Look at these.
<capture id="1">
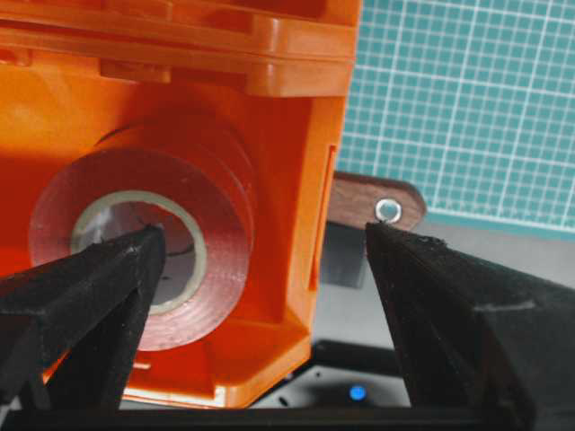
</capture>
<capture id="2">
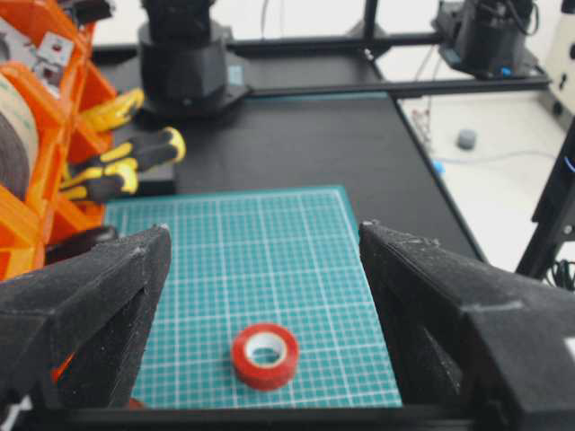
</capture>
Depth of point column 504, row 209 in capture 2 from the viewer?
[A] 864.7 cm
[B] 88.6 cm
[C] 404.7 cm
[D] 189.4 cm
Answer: [D] 189.4 cm
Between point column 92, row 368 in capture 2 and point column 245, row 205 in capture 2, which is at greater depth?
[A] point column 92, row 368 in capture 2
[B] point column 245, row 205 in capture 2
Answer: [B] point column 245, row 205 in capture 2
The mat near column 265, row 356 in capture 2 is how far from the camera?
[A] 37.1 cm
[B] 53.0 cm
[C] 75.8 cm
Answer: [B] 53.0 cm
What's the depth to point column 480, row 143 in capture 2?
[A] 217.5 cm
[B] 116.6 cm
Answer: [A] 217.5 cm
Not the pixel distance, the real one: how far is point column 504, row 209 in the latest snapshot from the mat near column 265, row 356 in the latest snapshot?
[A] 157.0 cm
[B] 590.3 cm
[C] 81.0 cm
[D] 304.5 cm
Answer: [A] 157.0 cm
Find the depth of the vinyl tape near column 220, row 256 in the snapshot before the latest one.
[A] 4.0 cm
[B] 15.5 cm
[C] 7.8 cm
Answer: [B] 15.5 cm
